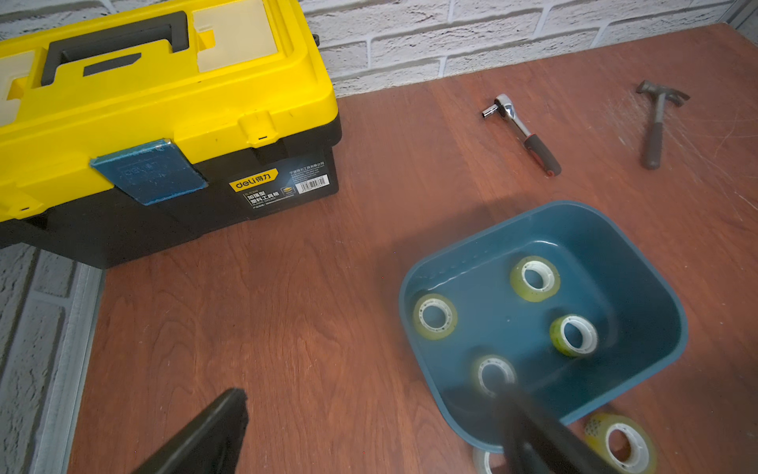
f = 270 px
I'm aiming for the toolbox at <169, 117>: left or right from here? left
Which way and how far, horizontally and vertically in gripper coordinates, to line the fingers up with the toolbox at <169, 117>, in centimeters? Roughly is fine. left 17 centimeters, up 8 centimeters
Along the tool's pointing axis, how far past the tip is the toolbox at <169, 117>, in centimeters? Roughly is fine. 18 centimeters
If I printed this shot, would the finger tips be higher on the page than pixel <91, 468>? yes
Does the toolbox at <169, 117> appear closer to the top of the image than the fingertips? yes
